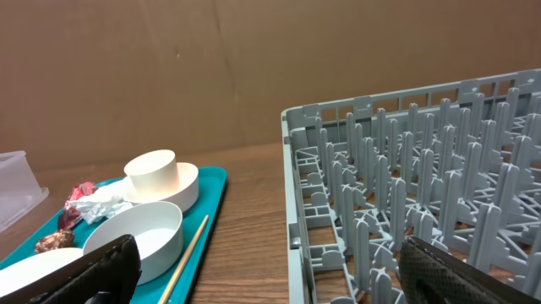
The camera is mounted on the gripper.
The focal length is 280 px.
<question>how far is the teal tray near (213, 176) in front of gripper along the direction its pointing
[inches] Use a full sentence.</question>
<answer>To be level with the teal tray near (213, 176), the gripper must still advance 15.1 in.</answer>
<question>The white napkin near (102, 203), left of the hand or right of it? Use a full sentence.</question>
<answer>To grasp the white napkin near (102, 203), the jaws have to slide left.</answer>
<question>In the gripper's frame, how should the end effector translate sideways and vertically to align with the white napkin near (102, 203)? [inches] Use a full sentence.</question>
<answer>To line the gripper up with the white napkin near (102, 203) in its own frame, it should move 10.7 in to the left and 7.5 in down.</answer>
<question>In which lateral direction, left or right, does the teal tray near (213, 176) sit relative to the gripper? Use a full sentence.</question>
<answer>The teal tray near (213, 176) lies to the gripper's left.</answer>
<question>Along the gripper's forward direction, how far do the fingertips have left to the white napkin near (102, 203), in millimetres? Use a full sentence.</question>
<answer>Counting only the direction the gripper points, the white napkin near (102, 203) is ahead of the jaw tips by 293 mm.</answer>
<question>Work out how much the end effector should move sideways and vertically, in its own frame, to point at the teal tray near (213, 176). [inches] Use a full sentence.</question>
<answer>In the tool frame, pointing the fingers straight at the teal tray near (213, 176) calls for a shift of 4.2 in to the left and 7.5 in down.</answer>
